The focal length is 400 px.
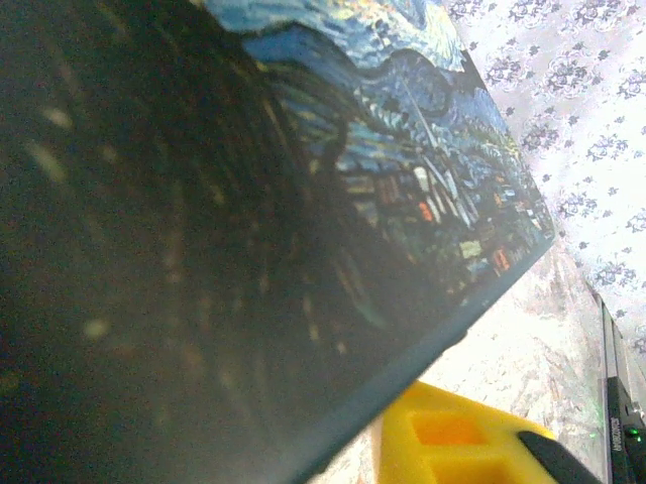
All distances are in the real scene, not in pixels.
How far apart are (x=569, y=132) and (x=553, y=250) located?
20.6 centimetres

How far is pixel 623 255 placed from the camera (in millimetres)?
569

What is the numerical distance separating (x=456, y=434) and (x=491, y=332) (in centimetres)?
19.0

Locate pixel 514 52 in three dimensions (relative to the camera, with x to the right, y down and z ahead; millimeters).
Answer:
(276, -281, 581)

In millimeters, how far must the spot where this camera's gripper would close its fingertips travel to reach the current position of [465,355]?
133

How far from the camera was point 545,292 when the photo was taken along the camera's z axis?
37.2 cm

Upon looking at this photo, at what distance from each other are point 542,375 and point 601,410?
0.431 ft

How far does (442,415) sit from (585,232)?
0.636 metres

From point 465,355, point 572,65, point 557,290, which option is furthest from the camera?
point 572,65

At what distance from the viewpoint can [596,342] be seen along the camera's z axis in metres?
0.448

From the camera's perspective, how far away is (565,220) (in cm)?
59.8

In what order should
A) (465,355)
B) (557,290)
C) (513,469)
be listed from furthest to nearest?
(557,290)
(465,355)
(513,469)

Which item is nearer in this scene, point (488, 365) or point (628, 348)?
point (488, 365)

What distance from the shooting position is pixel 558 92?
56.4 centimetres

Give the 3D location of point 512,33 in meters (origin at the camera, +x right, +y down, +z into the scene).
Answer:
(0.271, -0.308, 0.576)

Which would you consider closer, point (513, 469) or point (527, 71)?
point (513, 469)

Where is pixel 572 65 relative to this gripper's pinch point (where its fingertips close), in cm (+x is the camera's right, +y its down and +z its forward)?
(34.1, -28.4, 45.4)

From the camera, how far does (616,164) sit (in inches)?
21.60

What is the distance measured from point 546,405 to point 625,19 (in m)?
0.527

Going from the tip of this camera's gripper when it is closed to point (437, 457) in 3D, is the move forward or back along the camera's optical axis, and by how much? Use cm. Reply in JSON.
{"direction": "back", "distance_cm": 3.6}

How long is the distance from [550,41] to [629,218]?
0.274 metres

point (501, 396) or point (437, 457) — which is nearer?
point (437, 457)

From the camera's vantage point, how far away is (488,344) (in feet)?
0.752

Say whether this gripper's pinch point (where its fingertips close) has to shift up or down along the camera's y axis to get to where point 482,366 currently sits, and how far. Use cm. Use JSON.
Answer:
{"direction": "down", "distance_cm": 3.2}

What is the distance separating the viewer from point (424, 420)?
2.70 inches

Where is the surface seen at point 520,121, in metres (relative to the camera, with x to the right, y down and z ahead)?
(0.293, -0.185, 0.599)

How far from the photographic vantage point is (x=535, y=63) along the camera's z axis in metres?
0.570
